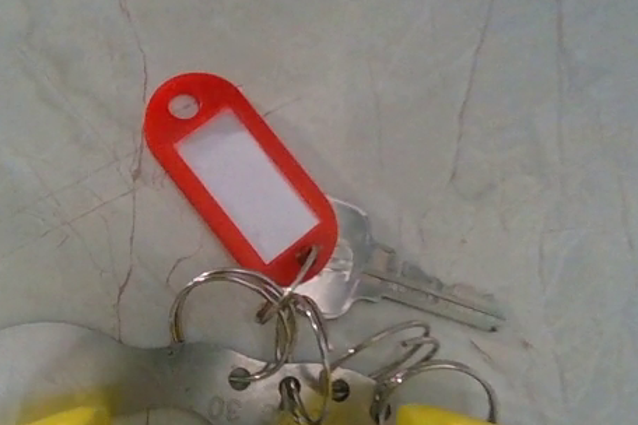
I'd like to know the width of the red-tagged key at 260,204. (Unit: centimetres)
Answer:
Something like 2.3 centimetres.
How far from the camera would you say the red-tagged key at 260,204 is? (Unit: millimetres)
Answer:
I'd estimate 111 millimetres.
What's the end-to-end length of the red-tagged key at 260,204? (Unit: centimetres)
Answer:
Best guess, 4.9 centimetres.
